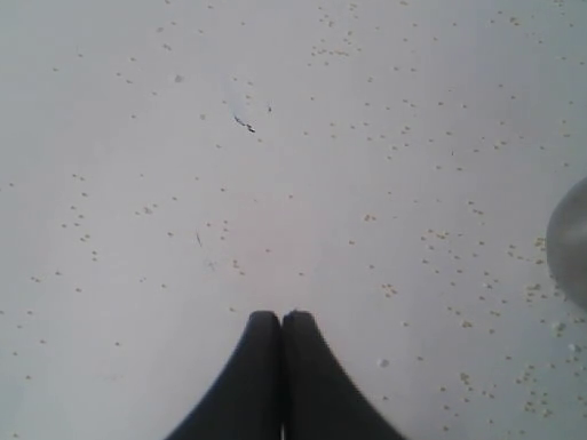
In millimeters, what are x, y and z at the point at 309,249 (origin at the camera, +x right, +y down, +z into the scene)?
(8, 16, 299)

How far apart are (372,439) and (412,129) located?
0.26 m

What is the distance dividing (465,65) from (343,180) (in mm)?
98

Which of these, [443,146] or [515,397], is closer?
[515,397]

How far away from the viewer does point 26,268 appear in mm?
295

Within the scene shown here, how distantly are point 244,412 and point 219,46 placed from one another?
0.28 meters

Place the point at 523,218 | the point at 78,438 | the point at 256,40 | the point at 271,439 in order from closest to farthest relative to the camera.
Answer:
the point at 271,439, the point at 78,438, the point at 523,218, the point at 256,40

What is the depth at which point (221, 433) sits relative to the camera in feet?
0.24

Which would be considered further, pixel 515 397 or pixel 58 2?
pixel 58 2

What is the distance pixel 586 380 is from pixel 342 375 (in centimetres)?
24.2

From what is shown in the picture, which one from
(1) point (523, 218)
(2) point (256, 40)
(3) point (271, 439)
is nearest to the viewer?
(3) point (271, 439)

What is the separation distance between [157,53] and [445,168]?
17.8 centimetres

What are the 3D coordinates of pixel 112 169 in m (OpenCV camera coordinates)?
(-0.100, -0.028, 0.308)

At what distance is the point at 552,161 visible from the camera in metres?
0.31

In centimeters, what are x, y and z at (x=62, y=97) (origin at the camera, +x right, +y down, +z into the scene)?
(-13.3, -7.0, 31.9)

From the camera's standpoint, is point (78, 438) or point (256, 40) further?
point (256, 40)

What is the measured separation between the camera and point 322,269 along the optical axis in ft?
0.97

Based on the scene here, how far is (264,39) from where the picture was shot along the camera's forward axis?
329mm

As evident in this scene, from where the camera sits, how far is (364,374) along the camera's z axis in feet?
0.93

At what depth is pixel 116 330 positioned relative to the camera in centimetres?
28.8

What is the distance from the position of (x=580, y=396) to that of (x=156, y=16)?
30.6cm

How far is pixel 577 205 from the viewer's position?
0.844 ft

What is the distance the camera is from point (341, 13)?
333 millimetres
